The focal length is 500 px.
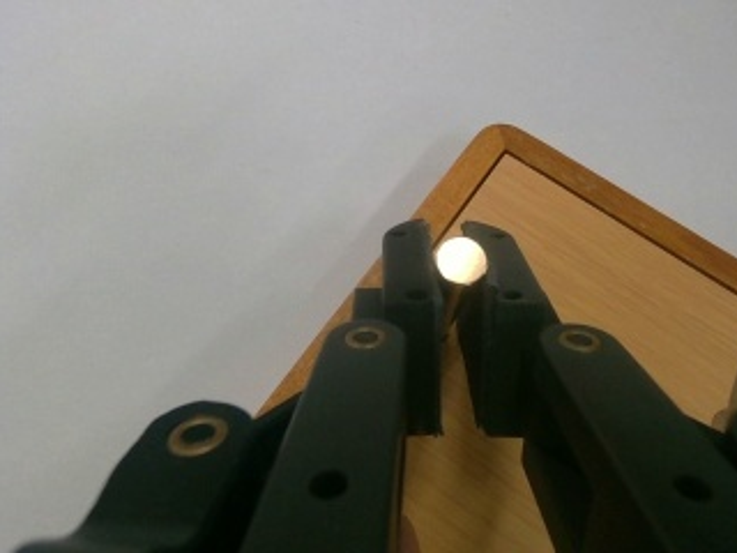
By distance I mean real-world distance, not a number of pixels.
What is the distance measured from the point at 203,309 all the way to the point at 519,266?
0.277 feet

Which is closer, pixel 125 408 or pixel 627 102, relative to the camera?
pixel 125 408

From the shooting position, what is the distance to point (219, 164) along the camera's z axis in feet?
0.49

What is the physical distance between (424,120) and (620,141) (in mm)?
65

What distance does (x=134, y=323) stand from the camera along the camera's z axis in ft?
0.43

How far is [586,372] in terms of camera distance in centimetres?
6.4

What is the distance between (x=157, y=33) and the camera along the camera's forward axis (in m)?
0.17

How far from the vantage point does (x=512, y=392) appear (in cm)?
7.9

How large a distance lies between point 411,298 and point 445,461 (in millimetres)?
37

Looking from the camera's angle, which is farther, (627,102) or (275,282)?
(627,102)

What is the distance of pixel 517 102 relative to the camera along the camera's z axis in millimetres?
162

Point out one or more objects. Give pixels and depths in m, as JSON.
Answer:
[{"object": "small brass pin", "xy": [459, 261], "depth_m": 0.090}]

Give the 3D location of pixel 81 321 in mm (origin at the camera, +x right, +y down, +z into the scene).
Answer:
(-71, 11, 131)

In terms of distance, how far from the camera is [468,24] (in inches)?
6.87

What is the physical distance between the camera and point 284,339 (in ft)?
0.43

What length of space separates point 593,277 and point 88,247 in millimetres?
130

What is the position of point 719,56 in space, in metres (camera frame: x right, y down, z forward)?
(0.131, -0.082, 0.175)

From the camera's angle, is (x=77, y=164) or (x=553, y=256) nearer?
(x=553, y=256)
